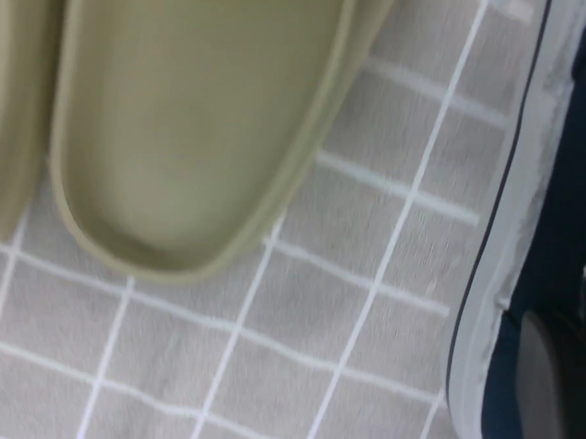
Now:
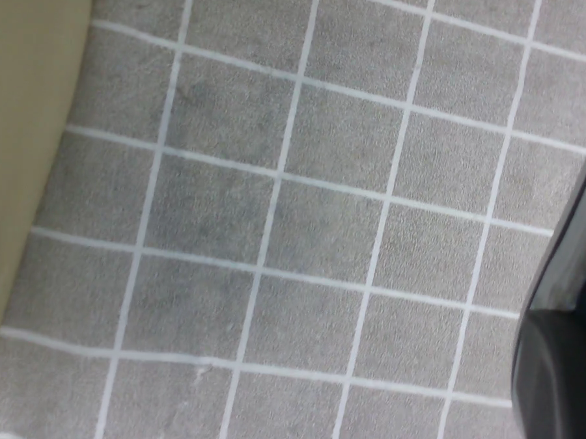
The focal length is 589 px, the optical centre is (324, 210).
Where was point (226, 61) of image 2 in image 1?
out of view
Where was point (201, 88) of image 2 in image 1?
out of view
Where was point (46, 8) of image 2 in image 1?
out of view
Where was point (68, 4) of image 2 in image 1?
out of view
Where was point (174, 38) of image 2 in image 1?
out of view
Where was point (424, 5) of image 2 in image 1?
out of view
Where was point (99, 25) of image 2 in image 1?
out of view
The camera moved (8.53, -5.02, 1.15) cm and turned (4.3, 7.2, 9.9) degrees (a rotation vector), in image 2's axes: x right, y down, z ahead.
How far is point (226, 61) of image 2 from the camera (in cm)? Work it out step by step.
Match in image 1: out of view, so can't triangulate
Depth: about 24.1 cm
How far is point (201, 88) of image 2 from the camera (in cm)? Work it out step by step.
Match in image 1: out of view, so can't triangulate
Depth: about 24.0 cm
